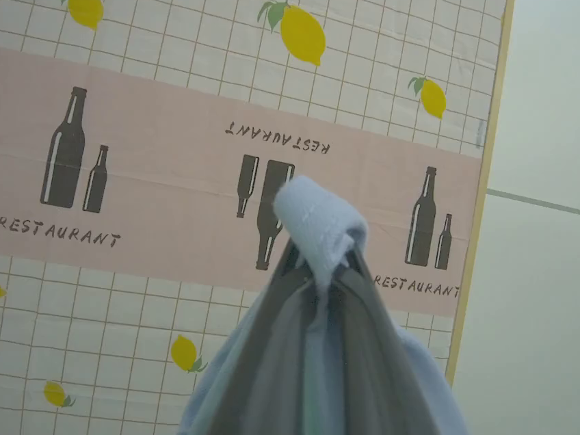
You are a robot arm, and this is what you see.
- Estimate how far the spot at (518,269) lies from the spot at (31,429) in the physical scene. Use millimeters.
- 1061 millimetres
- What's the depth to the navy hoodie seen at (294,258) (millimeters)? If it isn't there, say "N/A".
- N/A
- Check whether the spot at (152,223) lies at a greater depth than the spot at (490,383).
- no
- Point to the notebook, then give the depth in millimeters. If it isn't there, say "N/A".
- N/A
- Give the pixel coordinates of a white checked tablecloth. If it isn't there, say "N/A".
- (144,350)
